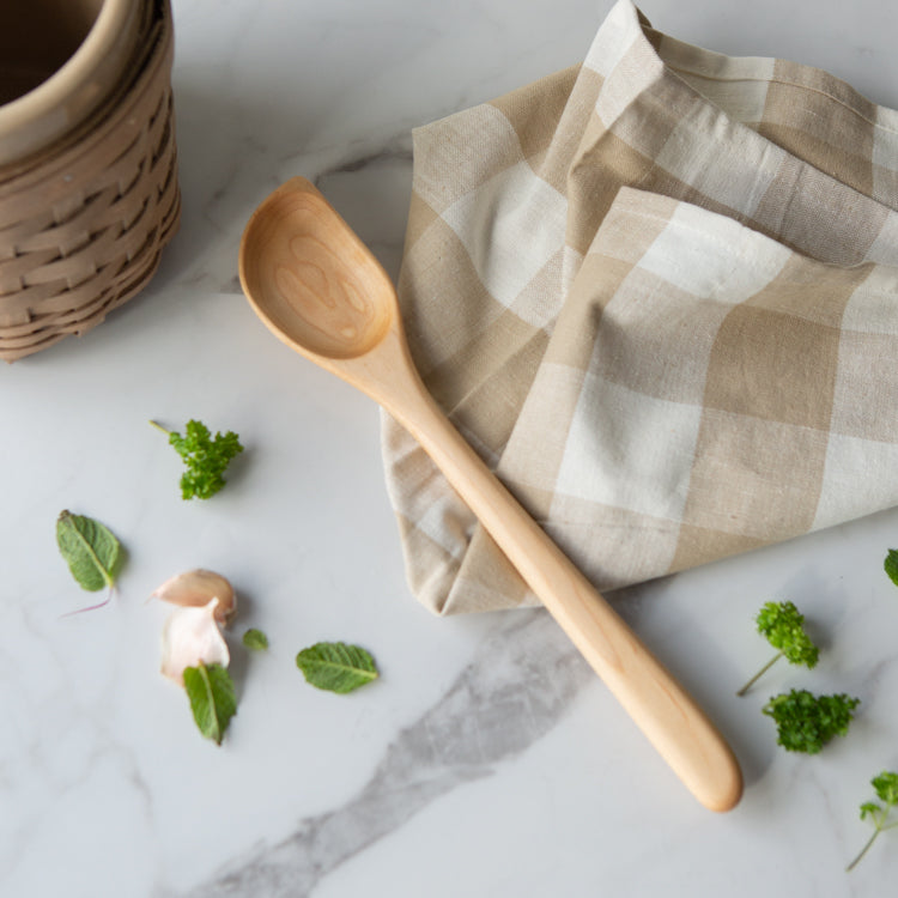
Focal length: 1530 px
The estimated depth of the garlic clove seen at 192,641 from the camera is 57.5 cm.
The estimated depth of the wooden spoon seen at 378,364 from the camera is 59.8 cm.
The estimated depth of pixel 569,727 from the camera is 57.7 cm.
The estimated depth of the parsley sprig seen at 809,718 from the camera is 56.5 cm.
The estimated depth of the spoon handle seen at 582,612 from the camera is 56.7 cm.
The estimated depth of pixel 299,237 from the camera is 62.0 cm.
